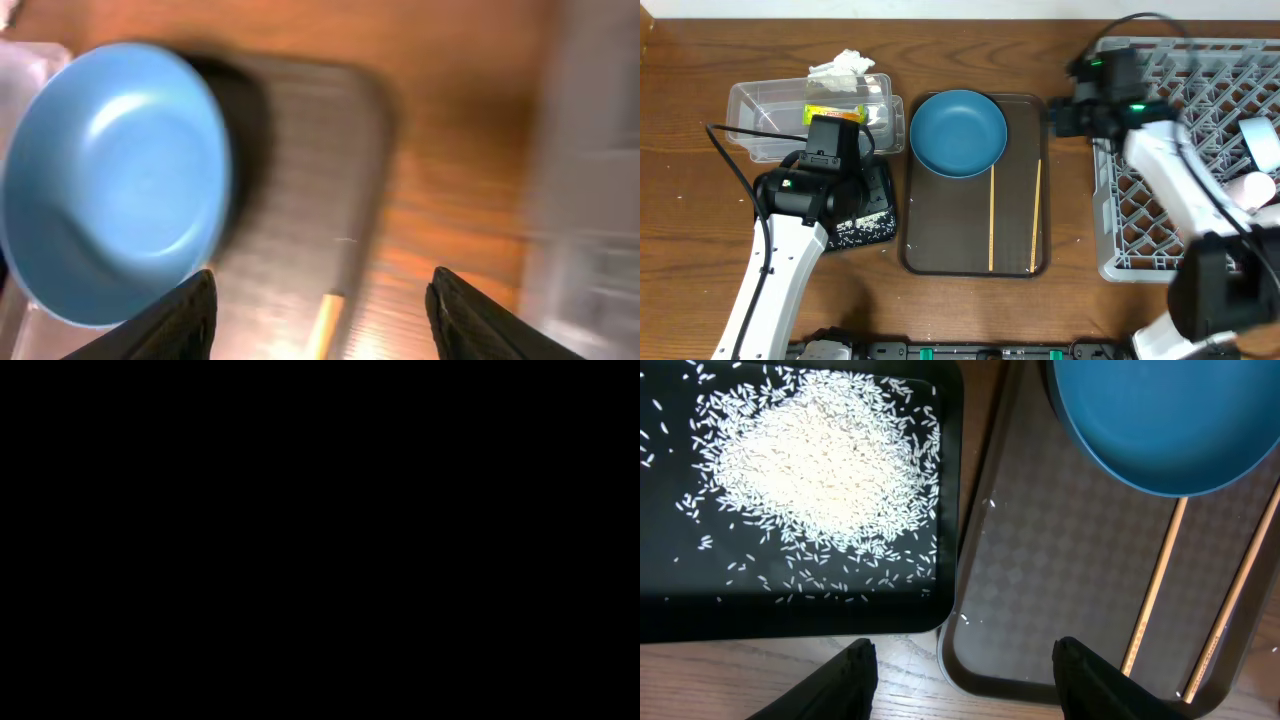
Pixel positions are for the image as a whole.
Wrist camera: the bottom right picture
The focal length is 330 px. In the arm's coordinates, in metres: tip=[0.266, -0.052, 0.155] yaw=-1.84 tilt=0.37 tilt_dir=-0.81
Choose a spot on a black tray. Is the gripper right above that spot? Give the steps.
Black tray: at (790, 609)
Spot straight below the gripper: (920, 554)
Gap right in the image: about -0.096 m
Gap up in the image: about -0.039 m
Image right, in the arm's axes = (cos(yaw), sin(yaw)) = (cos(-1.84), sin(-1.84)) = (-0.266, -0.964)
Image up, in the arm's axes = (-sin(yaw), cos(yaw)) = (0.964, -0.266)
Move = gap right * image right + gap up * image up = -0.096 * (-0.266, -0.964) + (-0.039) * (0.964, -0.266) = (-0.012, 0.103) m
New position = tip + move = (0.266, -0.052) + (-0.012, 0.103) = (0.254, 0.051) m
Length of the move = sqrt((-0.012)^2 + 0.103^2) = 0.104 m
Lined up (within 0.02 m)? 0.104 >= 0.02, so no
